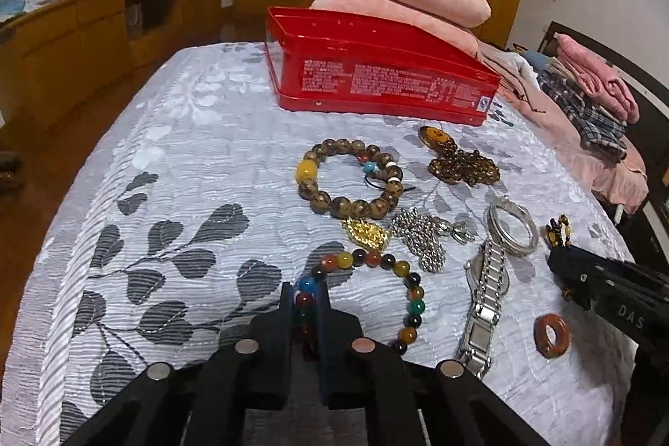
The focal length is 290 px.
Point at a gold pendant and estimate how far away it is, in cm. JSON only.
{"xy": [367, 233], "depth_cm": 15.1}
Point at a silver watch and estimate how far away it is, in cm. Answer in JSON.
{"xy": [486, 296], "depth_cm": 12.6}
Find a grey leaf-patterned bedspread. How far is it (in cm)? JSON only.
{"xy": [173, 161], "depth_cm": 18.0}
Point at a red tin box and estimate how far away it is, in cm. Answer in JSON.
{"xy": [379, 72], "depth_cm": 22.4}
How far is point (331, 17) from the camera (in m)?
0.362
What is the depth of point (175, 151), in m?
0.188
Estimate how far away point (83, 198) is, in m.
0.150
